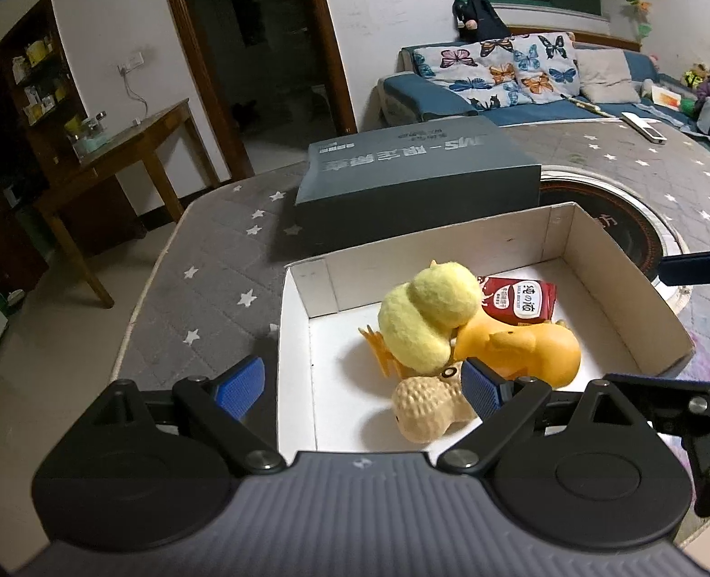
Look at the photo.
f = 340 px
How far is the surface at (309, 67) from me, looking through this camera?
1: 4.8 feet 2: 9.6 feet
2
Less than 2 feet between the lens and the surface at (236, 308)?
1: No 2: Yes
2
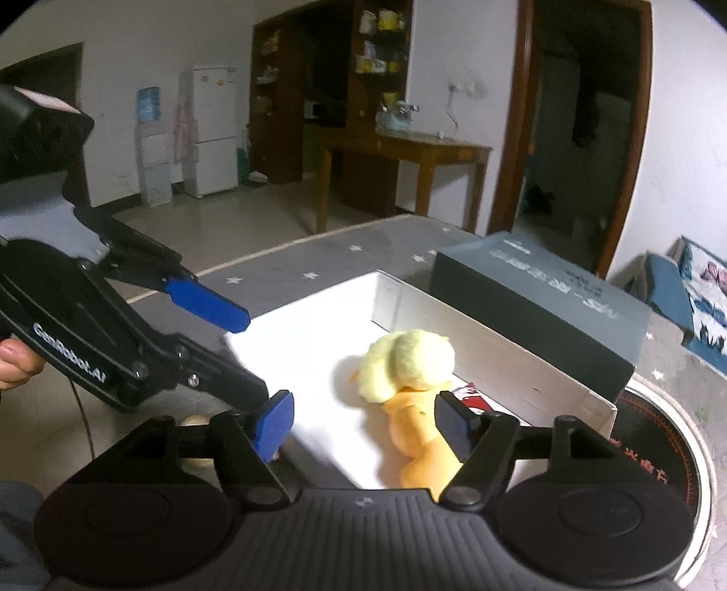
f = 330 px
How far is the surface at (346, 43) from me, looking through this camera?
1: 9.0 feet 2: 2.6 feet 3: 4.0 feet 4: 6.0 feet
1
Less than 8 feet between the lens and the surface at (240, 167)?
1: No 2: Yes
1
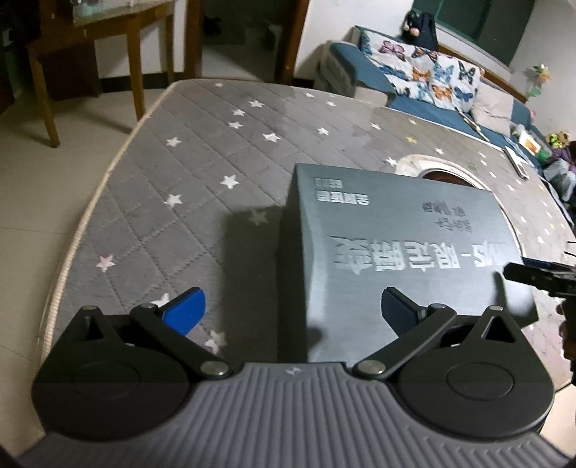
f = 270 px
How far is the surface at (334, 116) from me, looking through this camera?
1: 1.6 feet 2: 1.0 feet 3: 4.0 feet 4: 2.5 feet
1
Less than 0.093 feet between the lens and the surface at (388, 360)?
1: No 2: Yes
1
